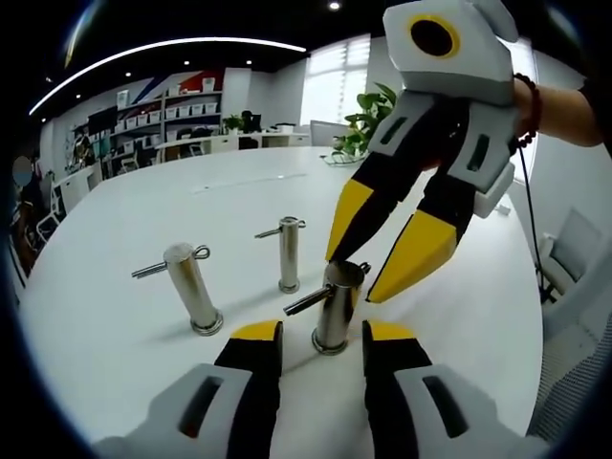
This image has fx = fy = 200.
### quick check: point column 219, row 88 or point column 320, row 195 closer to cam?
Point column 320, row 195

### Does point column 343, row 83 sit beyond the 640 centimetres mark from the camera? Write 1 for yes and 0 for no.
0

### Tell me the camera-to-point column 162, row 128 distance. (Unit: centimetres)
315.8 centimetres

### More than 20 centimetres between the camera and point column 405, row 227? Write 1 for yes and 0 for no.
0

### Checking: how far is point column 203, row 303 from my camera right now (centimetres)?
10.7 centimetres

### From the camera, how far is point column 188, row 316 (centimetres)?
12.4 centimetres

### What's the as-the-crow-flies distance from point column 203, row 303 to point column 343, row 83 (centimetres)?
380.3 centimetres

